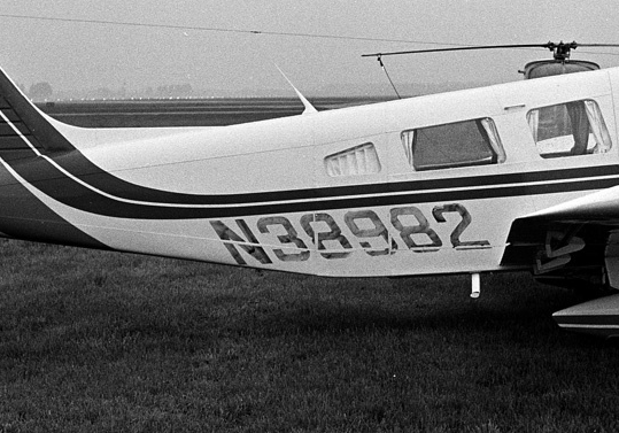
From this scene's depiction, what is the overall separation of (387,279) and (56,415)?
15.0 feet

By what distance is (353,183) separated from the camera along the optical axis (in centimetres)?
681

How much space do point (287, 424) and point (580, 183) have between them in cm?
279

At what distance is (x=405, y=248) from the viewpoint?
22.1 feet

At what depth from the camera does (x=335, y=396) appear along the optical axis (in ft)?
18.7

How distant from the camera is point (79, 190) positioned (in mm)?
7604

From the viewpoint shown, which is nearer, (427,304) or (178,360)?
(178,360)

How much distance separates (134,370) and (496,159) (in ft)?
10.1

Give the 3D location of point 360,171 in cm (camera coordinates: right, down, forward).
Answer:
(40, -35, 681)

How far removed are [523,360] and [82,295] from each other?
4857mm

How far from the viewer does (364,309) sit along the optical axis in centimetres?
811

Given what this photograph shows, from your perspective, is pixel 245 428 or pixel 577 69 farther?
pixel 577 69

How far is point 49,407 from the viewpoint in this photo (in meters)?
5.86

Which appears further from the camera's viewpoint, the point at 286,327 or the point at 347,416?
the point at 286,327

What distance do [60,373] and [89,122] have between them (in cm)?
3727

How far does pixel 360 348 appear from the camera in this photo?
6774 millimetres

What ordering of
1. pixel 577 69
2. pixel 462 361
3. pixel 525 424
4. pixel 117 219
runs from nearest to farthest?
pixel 525 424, pixel 462 361, pixel 117 219, pixel 577 69

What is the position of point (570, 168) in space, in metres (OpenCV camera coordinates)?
(1.96, -0.36, 6.35)

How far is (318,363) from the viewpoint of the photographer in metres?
6.46

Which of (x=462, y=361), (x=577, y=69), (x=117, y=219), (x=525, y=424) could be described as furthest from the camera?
(x=577, y=69)

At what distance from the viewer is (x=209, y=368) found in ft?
21.6

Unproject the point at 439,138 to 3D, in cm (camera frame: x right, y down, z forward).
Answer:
(100, -60, 664)

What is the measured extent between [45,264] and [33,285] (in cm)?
121
